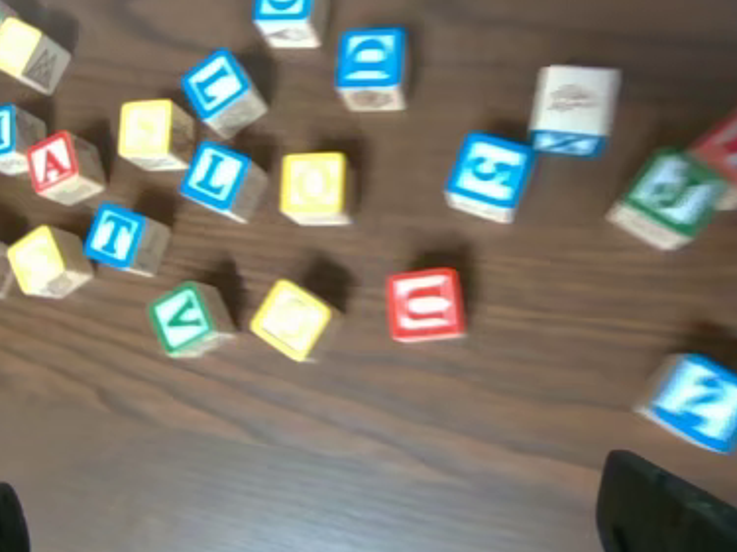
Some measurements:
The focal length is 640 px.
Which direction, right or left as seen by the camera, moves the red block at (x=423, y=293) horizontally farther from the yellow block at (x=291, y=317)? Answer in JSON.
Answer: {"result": "right"}
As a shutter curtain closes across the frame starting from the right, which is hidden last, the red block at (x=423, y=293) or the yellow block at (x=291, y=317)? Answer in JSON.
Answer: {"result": "the yellow block"}
